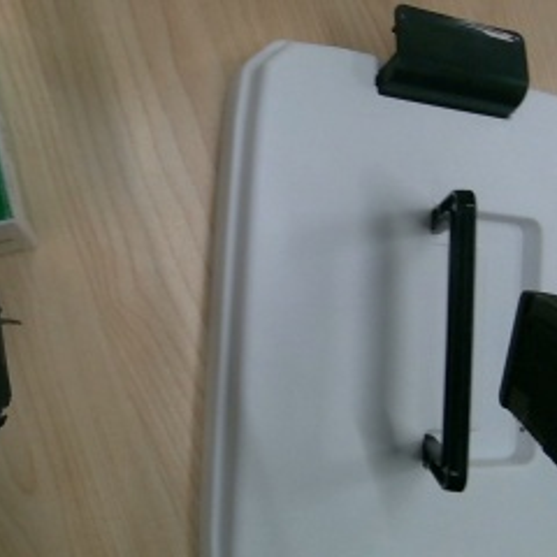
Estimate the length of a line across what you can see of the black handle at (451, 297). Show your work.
True span ≈ 10.2 cm
Opposite edges: (443, 485), (457, 191)
Apparent span = sqrt((457 - 443)^2 + (485 - 191)^2) = 294 px
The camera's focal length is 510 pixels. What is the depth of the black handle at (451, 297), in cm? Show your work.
Depth = focal length * true span / apparent span = 510 * 10.2 / 294 = 17.7 cm
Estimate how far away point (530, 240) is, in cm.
23.1
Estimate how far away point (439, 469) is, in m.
0.178
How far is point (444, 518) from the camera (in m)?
0.209
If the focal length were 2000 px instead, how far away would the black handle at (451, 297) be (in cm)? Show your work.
Depth = focal length * true span / apparent span = 2000 * 10.2 / 294 = 69.4 cm
